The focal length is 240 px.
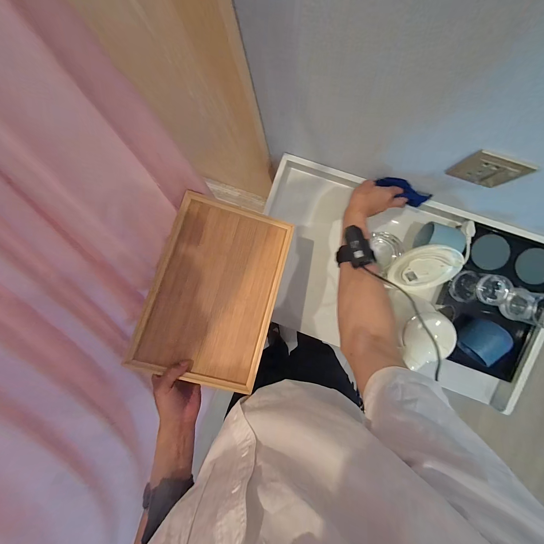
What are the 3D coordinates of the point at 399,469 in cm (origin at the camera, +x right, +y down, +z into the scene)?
(10.2, 15.8, 19.2)

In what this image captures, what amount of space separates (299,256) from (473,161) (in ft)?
1.283

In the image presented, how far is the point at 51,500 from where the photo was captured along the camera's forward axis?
2.913ft

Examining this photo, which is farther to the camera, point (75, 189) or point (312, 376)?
point (312, 376)

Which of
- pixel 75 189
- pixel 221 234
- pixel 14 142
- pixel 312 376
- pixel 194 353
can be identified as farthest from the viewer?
pixel 312 376

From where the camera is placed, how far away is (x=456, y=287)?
0.605 m

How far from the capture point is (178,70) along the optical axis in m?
0.401

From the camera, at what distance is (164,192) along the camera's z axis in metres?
0.397

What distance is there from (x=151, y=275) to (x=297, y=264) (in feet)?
1.194

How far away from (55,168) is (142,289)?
0.238m

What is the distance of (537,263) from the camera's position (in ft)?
1.891

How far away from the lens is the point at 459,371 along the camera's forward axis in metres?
0.686

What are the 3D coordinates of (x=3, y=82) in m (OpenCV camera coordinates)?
(-0.209, -0.147, 0.188)

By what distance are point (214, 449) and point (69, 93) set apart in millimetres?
466

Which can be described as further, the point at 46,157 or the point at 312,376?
the point at 312,376

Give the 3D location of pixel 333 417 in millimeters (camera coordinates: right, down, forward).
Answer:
(72, 172, 284)

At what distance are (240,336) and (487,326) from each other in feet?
1.819

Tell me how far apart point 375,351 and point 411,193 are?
0.399 m

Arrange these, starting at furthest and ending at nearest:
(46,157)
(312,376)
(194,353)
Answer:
(312,376) > (194,353) > (46,157)

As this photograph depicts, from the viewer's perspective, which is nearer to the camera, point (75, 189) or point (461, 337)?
point (75, 189)

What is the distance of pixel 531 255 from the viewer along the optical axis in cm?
57.3

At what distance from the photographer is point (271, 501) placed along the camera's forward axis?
215mm

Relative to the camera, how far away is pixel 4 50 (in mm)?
180
